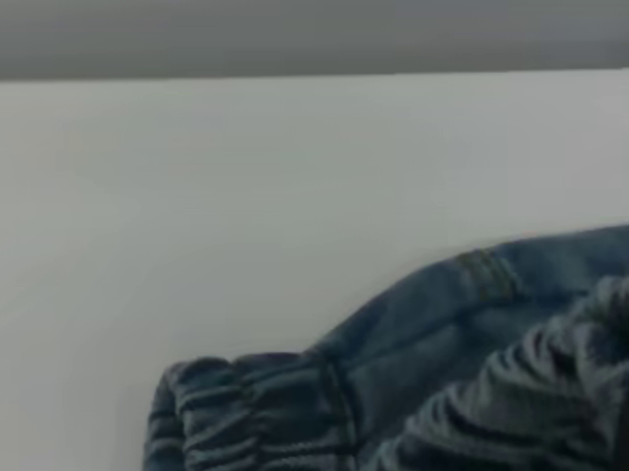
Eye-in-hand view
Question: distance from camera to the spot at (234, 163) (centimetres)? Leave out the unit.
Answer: 44.7

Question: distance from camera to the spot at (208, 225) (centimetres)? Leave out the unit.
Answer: 42.4

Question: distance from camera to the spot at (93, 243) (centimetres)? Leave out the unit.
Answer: 41.5

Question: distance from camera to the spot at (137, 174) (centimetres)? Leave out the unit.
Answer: 44.1

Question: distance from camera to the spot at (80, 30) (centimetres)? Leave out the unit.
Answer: 51.3

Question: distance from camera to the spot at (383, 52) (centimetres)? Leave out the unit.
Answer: 53.7

